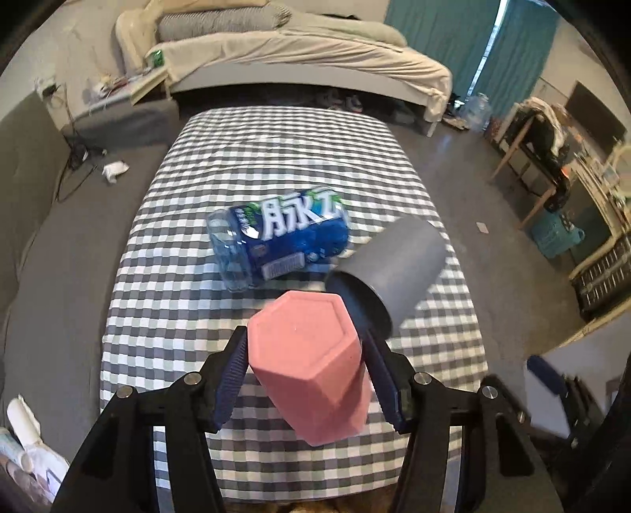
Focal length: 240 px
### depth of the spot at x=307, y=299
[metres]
Depth: 0.123 metres.

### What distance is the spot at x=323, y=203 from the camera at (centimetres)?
That's 18.9 centimetres.

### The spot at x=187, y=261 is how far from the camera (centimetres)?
Around 22.1 centimetres.

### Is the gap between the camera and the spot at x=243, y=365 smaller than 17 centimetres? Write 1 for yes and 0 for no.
1

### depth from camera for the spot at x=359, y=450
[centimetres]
About 15.4 centimetres.

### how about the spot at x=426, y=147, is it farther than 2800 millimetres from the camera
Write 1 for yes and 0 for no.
0

